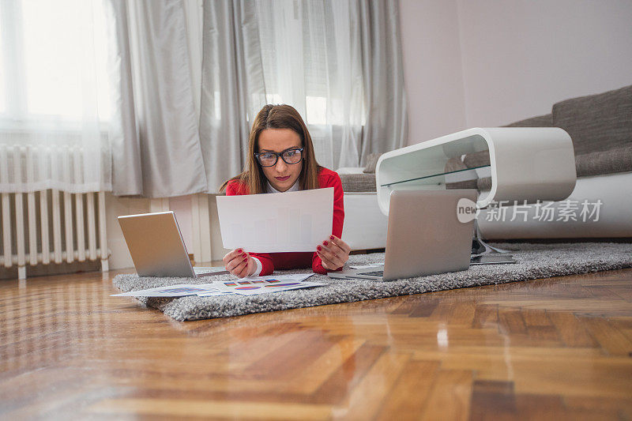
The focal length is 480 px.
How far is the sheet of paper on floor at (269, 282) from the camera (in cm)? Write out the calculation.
Opposite edges: (220, 292), (322, 282)
Physical span ≈ 27.4 cm
Span in pixels = √((322 − 220)² + (292 − 282)²) = 102 px
Depth = focal length × physical span / span in pixels = 480 × 27.4 / 102 = 128.9 cm
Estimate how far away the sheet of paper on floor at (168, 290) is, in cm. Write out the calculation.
Opposite edges: (111, 295), (219, 288)
Physical span ≈ 27.2 cm
Span in pixels = √((219 − 111)² + (295 − 288)²) = 108 px
Depth = focal length × physical span / span in pixels = 480 × 27.2 / 108 = 120.9 cm
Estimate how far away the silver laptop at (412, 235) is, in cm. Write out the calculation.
Opposite edges: (329, 273), (465, 270)
Physical span ≈ 35.5 cm
Span in pixels = √((465 − 329)² + (273 − 270)²) = 136 px
Depth = focal length × physical span / span in pixels = 480 × 35.5 / 136 = 125.3 cm
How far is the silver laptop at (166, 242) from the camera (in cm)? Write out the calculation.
Opposite edges: (118, 217), (226, 272)
Physical span ≈ 41.2 cm
Span in pixels = √((226 − 118)² + (272 − 217)²) = 121 px
Depth = focal length × physical span / span in pixels = 480 × 41.2 / 121 = 163.4 cm
